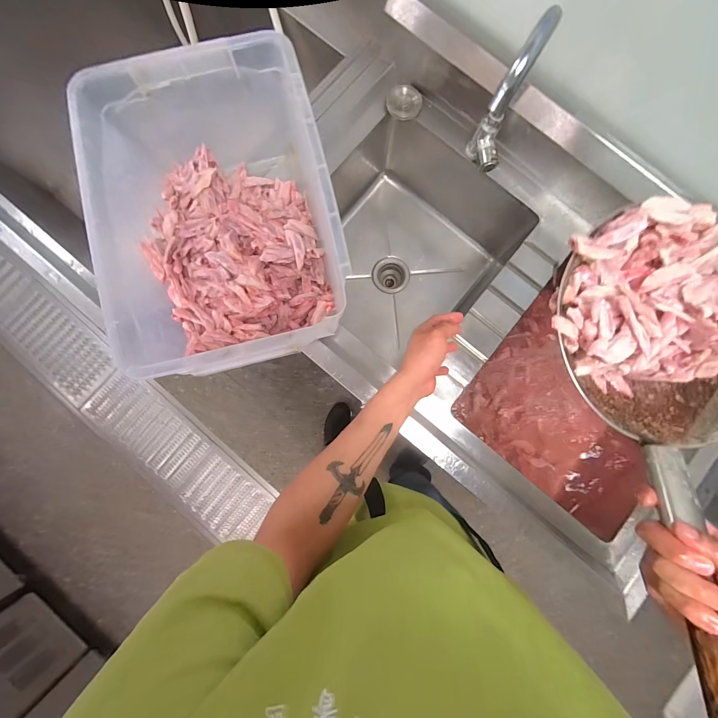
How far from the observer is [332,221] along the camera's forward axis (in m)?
0.47

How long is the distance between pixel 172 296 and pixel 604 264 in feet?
2.17

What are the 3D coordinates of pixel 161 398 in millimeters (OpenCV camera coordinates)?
(-875, 174, 1403)

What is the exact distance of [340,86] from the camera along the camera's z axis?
30.06 inches

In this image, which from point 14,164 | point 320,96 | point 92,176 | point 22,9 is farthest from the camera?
point 14,164

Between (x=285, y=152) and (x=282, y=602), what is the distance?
77.2cm

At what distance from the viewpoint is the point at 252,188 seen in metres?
0.67

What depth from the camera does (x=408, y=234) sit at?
1088mm

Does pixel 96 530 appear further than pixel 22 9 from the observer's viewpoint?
Yes

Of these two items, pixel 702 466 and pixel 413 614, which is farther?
pixel 702 466

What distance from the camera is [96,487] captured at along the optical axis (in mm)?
1388

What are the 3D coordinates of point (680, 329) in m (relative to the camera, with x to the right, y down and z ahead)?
(0.356, -0.033, 0.351)

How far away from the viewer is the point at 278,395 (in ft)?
4.55

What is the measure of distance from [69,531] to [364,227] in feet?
5.72

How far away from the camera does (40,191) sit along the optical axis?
1.15 m

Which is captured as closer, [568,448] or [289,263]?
[289,263]

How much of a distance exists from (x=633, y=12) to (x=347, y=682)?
94.3 centimetres

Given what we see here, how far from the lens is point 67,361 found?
1.43 meters

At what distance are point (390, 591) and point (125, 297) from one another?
0.52 meters

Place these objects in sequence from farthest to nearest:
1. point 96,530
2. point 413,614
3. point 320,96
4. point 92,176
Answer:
point 96,530
point 320,96
point 92,176
point 413,614

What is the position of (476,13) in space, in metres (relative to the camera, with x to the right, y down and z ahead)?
(0.223, -0.655, 0.602)

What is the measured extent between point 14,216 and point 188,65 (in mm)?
554

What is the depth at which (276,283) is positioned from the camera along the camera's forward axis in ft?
1.95
